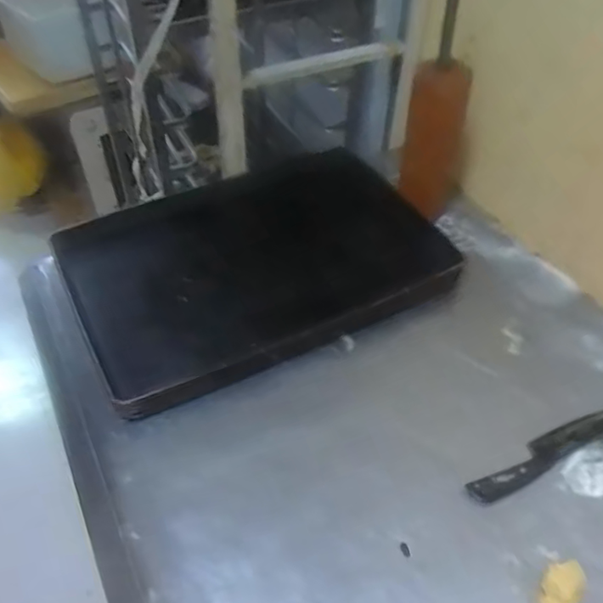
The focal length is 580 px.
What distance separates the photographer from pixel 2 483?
164.3 cm

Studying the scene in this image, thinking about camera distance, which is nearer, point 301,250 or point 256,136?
point 301,250

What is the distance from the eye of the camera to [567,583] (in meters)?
0.617

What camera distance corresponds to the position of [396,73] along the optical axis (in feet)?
3.707

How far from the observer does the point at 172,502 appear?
2.307 feet

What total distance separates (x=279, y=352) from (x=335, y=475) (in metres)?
0.189

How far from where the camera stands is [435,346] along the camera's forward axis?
86.2 centimetres

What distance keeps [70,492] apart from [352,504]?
117.8cm

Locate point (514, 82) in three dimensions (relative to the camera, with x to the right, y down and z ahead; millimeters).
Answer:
(329, -337, 913)

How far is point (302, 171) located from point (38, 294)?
18.99 inches

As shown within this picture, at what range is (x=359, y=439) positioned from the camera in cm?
76.9

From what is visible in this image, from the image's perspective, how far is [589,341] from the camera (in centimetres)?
89.1

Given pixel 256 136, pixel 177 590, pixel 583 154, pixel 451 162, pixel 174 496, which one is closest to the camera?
pixel 177 590

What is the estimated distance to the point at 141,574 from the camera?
64.3cm

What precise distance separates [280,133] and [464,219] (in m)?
0.435

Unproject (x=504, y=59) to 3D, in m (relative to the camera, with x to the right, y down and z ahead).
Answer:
(0.319, -0.380, 0.933)

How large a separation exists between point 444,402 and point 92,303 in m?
0.533

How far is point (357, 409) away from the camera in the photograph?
0.795m

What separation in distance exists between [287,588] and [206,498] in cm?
14.4

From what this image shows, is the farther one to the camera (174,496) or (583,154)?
(583,154)

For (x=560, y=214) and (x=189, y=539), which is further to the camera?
(x=560, y=214)

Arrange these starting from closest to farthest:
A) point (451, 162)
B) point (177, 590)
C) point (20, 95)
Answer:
point (177, 590)
point (451, 162)
point (20, 95)

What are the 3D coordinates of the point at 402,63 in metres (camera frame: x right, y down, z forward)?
(0.189, -0.447, 1.113)
